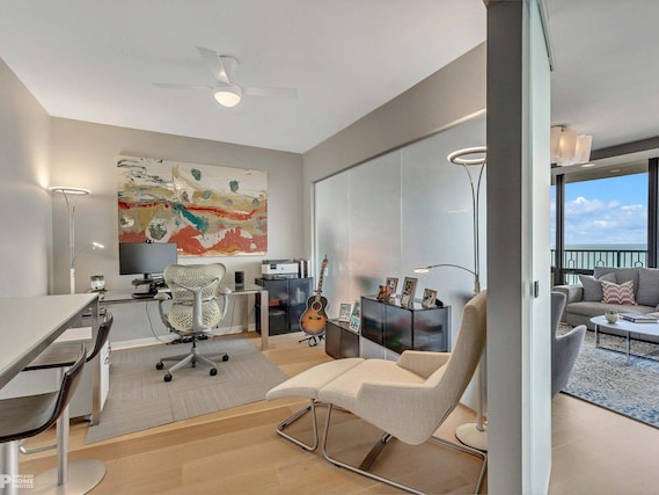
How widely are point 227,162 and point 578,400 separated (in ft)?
14.6

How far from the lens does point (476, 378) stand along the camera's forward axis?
6.78 feet

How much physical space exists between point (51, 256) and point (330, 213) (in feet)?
10.2

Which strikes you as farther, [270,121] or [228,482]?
[270,121]

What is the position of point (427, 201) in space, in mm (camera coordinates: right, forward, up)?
(825, 2789, 388)

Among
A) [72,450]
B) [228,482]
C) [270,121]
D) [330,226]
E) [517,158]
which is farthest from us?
[330,226]

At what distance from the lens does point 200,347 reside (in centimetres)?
392

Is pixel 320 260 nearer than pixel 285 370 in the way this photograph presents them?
No

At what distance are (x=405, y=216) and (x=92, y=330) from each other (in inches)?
100.0

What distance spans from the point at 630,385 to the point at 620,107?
2435mm

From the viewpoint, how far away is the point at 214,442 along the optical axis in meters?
2.02

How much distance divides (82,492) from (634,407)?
11.1ft

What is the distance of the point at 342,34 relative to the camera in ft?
7.00

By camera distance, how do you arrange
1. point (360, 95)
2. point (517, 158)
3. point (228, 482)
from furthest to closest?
point (360, 95) → point (228, 482) → point (517, 158)

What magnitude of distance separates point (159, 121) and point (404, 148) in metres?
2.68

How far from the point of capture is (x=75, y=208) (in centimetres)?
376

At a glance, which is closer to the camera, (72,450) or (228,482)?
(228,482)

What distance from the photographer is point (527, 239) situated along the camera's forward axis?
1.18m

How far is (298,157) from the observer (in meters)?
5.00

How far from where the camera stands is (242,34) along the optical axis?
216 centimetres

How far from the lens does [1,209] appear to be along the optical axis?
2497 millimetres

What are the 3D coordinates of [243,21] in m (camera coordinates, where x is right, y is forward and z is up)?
(-0.51, 2.03, 1.36)

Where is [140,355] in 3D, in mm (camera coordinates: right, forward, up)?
(-2039, 3672, -1165)
